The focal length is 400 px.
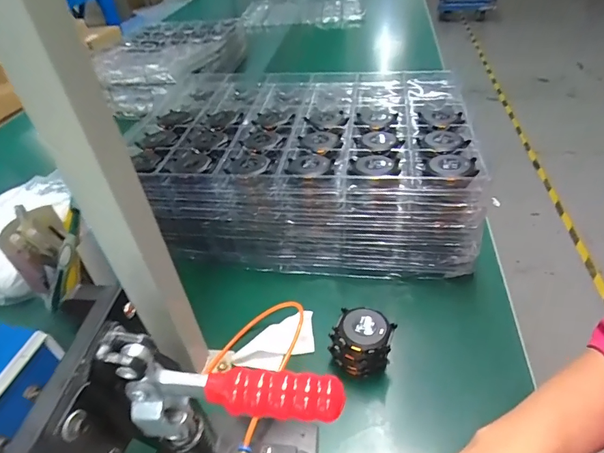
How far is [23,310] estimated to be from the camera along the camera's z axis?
489 millimetres

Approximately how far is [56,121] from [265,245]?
0.977 feet

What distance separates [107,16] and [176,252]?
2023 millimetres

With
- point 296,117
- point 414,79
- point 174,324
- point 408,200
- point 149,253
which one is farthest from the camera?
point 414,79

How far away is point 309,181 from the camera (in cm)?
43.1

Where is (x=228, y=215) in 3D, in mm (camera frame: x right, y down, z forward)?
(-87, -13, 474)

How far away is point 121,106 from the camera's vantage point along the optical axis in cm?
87.2

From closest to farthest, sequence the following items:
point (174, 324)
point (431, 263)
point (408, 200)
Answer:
point (174, 324) < point (408, 200) < point (431, 263)

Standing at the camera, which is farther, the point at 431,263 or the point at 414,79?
the point at 414,79

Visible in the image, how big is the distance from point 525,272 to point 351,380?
4.015 ft

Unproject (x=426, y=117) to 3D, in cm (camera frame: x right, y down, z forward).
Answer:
(15.7, -13.8, 50.7)

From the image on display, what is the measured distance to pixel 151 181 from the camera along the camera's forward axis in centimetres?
46.1

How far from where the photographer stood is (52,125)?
0.23 m

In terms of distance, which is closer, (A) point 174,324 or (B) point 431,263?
(A) point 174,324

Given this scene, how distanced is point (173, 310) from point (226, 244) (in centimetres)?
17.0

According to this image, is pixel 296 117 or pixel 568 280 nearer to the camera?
pixel 296 117

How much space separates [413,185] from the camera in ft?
1.35

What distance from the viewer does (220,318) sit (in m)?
0.52

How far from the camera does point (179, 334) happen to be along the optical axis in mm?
354

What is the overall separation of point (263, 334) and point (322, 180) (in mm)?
177

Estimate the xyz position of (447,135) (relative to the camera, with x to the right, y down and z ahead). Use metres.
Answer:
(0.170, -0.106, 0.471)

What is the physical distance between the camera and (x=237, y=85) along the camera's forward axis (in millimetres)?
672

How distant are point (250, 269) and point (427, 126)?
0.28 m
